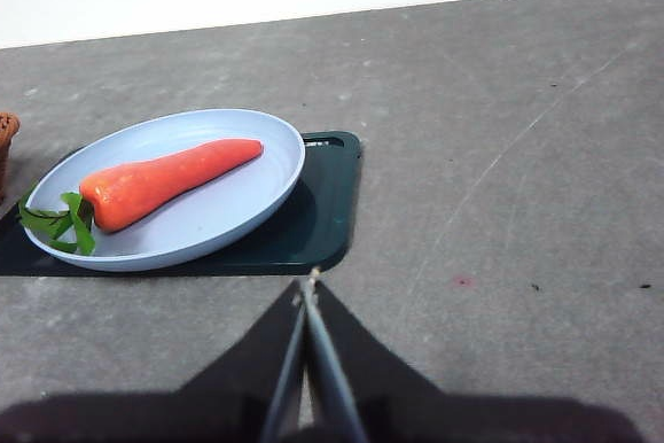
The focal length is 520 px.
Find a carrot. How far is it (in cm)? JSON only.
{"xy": [125, 192], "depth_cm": 34.2}
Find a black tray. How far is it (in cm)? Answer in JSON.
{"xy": [305, 235], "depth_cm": 33.0}
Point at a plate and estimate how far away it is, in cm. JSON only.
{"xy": [217, 212], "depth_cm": 36.0}
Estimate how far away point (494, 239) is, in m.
0.306
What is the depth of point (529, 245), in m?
0.298
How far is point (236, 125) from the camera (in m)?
0.432
